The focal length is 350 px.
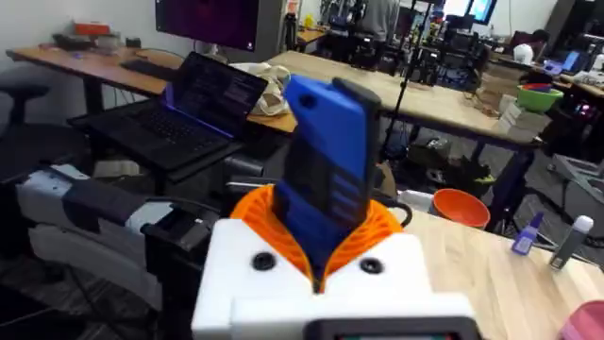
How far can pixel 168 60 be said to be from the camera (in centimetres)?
185.0

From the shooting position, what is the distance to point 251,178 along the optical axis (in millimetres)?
284

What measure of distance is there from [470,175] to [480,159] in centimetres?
105.7

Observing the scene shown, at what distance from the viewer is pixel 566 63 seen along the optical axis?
4452 millimetres

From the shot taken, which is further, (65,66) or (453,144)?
(453,144)

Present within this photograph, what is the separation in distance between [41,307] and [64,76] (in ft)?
3.90

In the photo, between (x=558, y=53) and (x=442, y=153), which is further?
(x=558, y=53)

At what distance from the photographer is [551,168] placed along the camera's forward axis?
350.5 cm

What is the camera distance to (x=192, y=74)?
1.03 metres

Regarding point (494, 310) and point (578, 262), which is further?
point (578, 262)

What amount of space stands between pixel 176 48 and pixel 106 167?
39.19 inches

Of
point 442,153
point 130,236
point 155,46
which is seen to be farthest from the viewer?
point 442,153

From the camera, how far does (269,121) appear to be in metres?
1.36

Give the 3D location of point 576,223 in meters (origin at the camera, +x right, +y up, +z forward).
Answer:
(0.572, -0.124, 0.732)

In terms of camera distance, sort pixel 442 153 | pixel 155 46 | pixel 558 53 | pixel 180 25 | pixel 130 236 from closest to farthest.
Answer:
pixel 130 236 → pixel 180 25 → pixel 155 46 → pixel 442 153 → pixel 558 53

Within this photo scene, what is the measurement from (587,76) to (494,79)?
286.6cm

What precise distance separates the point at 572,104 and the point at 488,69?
8.986ft

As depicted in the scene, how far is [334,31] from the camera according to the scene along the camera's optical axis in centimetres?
389.1

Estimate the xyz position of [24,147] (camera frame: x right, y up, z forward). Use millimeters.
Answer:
(-1093, 66, 1336)

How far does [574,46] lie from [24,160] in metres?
6.07

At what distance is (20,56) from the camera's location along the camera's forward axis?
1.54 meters

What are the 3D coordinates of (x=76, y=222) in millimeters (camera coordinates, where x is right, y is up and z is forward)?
(-261, -65, 392)

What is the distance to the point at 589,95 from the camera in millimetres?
3963
